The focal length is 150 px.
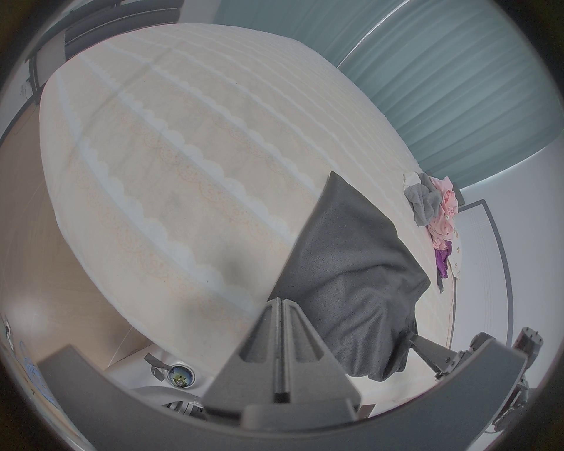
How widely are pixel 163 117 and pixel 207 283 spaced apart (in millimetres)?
184

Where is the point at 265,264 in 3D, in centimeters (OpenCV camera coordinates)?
(-1.4, 3.5, 13.6)

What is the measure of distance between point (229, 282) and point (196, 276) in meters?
0.027

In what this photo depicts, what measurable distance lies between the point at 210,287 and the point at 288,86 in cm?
38.9

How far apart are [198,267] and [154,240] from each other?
41mm

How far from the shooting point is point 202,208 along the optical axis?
0.122 m

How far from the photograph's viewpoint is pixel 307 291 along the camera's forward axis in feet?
0.410

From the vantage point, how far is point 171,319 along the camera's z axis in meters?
0.088

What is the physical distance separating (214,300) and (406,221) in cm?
45.3

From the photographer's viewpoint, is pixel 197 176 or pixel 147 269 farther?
pixel 197 176

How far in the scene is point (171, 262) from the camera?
0.099 meters

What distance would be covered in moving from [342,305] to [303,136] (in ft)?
0.786

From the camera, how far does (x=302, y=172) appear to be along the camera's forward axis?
0.192 metres

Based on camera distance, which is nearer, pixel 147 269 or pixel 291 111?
pixel 147 269

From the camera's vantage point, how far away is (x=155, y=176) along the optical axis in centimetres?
10.7

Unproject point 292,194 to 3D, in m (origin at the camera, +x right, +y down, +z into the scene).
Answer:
(0.012, -0.036, 0.173)

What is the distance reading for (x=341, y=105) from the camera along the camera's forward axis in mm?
371

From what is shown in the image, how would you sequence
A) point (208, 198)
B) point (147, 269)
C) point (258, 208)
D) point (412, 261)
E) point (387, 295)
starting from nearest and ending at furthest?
point (147, 269)
point (208, 198)
point (258, 208)
point (387, 295)
point (412, 261)

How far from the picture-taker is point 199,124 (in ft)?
0.462

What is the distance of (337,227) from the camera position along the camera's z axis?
0.160 m

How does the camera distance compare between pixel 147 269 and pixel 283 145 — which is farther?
pixel 283 145

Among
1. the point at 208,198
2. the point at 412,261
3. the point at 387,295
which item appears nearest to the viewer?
the point at 208,198

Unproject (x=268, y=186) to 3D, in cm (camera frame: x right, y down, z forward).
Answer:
(-1.4, -4.2, 16.1)
